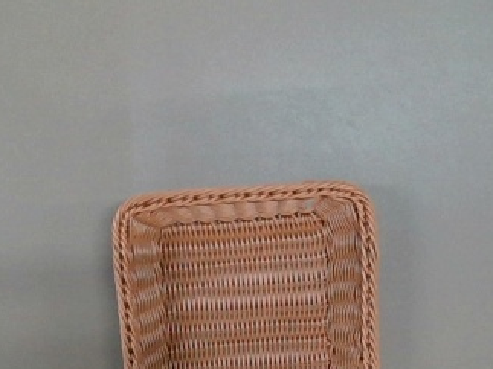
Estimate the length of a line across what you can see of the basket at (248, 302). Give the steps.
Physical span: about 23.9 cm
Edges: (126, 365), (375, 349)
Span in pixels = sqrt((375 - 126)^2 + (365 - 349)^2) = 250 px
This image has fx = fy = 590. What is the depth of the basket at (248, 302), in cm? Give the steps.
Distance = focal length * physical span / span in pixels = 590 * 23.9 / 250 = 56.4 cm
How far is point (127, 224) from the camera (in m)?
0.557
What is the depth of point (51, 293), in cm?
61.2
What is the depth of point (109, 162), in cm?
59.1
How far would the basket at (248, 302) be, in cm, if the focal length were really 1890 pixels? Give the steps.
Distance = focal length * physical span / span in pixels = 1890 * 23.9 / 250 = 180.7 cm
